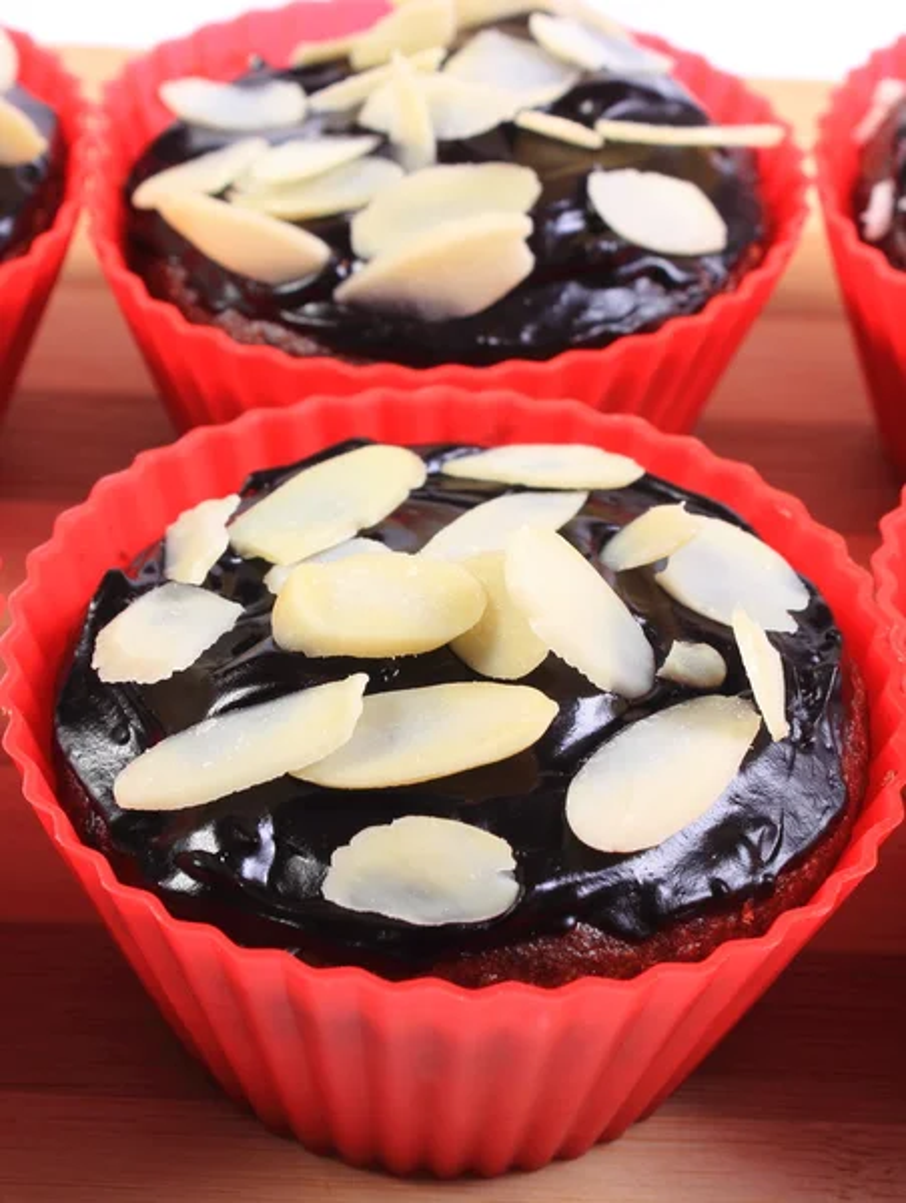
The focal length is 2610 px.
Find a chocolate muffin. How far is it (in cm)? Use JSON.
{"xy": [466, 720], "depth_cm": 20.1}
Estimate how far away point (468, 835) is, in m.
0.196
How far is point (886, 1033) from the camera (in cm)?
22.7
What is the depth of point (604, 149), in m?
0.273
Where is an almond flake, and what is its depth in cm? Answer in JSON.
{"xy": [433, 734], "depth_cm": 20.1}
